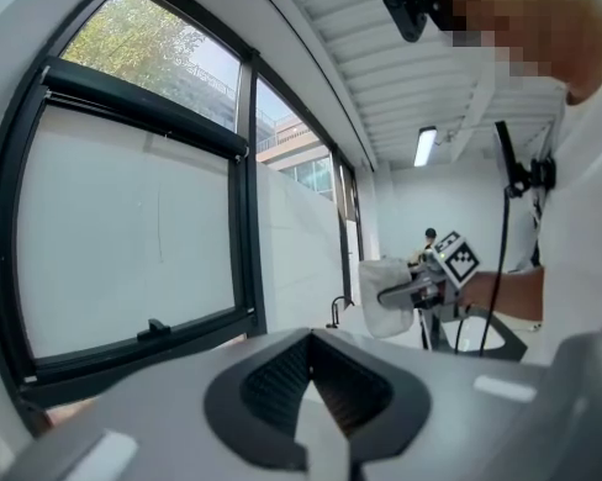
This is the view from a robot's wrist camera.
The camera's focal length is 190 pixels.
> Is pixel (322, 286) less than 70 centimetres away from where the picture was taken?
no
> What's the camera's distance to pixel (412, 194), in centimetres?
279.2
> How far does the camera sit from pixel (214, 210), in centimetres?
70.2
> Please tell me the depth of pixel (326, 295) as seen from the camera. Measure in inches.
62.0
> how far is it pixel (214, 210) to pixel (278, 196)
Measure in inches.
18.5
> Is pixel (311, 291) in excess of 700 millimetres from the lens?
yes
